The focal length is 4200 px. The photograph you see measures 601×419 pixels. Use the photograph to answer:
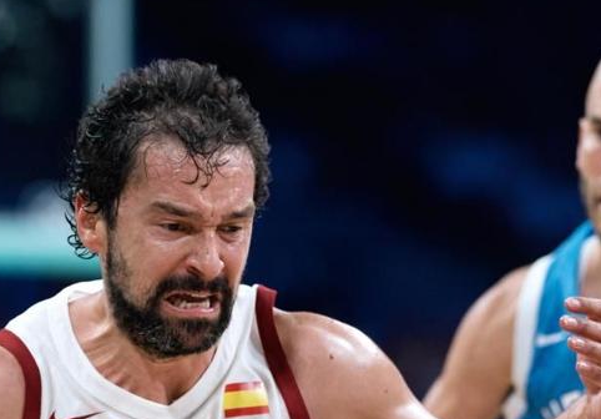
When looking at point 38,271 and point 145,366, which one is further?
point 38,271

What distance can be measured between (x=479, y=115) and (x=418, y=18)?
38.0 inches

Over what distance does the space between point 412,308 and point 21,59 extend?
8.23 metres

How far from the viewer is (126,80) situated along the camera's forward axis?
8.60m

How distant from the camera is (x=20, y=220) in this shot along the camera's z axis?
25551mm

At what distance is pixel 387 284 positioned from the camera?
33615 millimetres

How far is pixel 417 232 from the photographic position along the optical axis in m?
33.8

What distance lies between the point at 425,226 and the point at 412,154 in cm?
62

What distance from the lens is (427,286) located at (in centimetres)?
3367

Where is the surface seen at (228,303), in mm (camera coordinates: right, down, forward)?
(-139, 183, 8148)

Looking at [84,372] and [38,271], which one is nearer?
[84,372]

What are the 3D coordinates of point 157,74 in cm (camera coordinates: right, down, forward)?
(-29, -28, 858)

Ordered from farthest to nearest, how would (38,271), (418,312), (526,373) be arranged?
(418,312)
(38,271)
(526,373)

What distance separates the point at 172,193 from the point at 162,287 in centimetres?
19

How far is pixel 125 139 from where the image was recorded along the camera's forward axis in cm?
837

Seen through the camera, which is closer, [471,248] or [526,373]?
[526,373]

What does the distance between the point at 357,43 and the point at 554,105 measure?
5.61 feet

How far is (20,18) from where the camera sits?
26.0 metres

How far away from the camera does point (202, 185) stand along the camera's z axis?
8.11 meters

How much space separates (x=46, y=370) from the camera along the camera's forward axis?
822 cm

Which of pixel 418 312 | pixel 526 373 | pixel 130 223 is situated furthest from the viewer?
pixel 418 312

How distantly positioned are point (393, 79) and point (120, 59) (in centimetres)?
824

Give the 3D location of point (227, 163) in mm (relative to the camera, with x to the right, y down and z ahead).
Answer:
(-142, -89, 8200)
